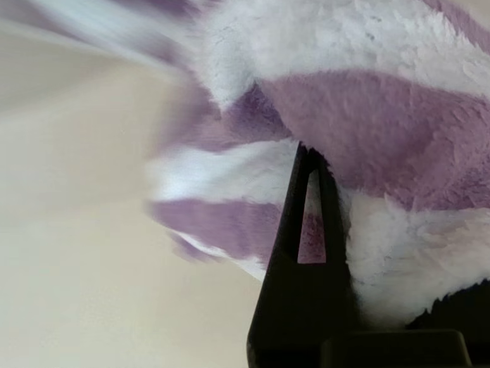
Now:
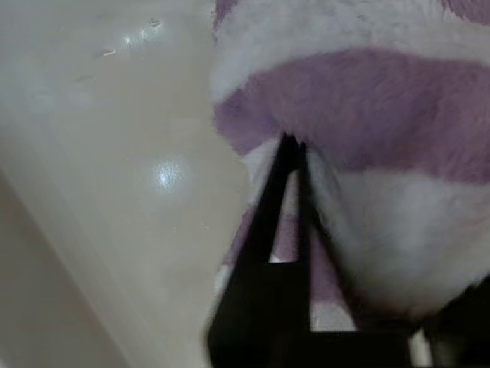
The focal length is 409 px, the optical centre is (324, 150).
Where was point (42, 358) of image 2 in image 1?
out of view
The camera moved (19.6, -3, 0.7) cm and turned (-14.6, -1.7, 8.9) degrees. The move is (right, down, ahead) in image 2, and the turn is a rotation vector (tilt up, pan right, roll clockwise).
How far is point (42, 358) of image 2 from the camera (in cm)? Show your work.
Same point in image 1: out of view, so can't triangulate
Depth: about 21.2 cm
